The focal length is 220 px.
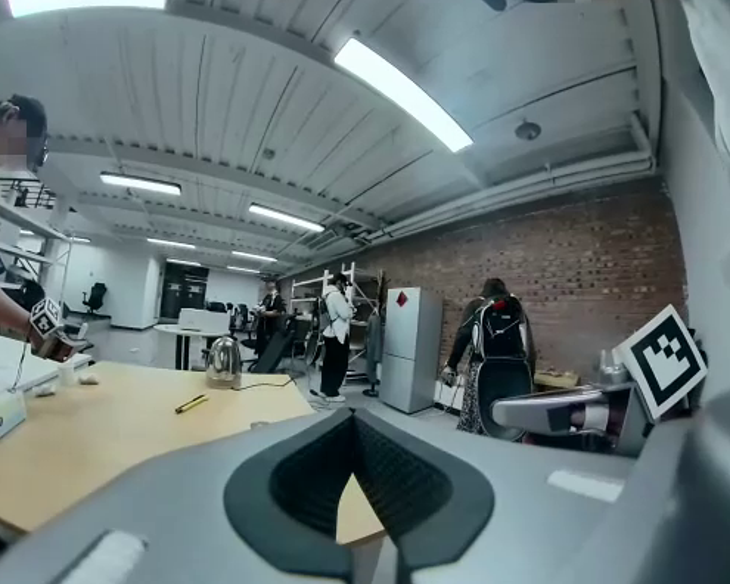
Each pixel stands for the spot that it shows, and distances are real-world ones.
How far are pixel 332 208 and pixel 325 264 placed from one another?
2.055 meters

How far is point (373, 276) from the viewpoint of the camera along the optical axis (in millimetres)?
3780

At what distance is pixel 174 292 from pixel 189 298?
400 mm

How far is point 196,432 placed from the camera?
1.418ft

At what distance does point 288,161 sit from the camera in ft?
7.741

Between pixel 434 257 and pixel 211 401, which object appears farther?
pixel 434 257

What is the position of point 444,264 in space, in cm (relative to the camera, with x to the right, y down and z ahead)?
(108.2, -37.5, 295.7)

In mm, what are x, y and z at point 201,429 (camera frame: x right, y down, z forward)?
(-441, 375, 452)

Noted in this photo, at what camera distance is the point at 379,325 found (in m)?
3.107

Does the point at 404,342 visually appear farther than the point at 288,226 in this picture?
No

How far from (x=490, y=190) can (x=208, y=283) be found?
5.690 m

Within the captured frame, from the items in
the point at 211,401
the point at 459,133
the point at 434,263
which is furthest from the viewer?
the point at 434,263

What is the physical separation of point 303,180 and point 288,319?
216.8 centimetres

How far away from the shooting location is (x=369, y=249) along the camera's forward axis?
167.05 inches

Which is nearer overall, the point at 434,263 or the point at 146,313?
the point at 434,263

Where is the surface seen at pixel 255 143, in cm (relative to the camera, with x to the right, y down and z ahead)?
(-116.1, -164.0, 202.5)

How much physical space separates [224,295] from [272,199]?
2.897m

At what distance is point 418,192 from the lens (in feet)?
9.601

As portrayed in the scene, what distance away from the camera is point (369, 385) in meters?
3.411

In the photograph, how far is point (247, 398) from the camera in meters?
0.727

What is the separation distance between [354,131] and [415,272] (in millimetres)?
2063

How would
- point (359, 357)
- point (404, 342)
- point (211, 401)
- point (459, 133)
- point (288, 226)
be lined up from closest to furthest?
1. point (211, 401)
2. point (459, 133)
3. point (404, 342)
4. point (359, 357)
5. point (288, 226)

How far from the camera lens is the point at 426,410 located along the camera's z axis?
253.9 centimetres
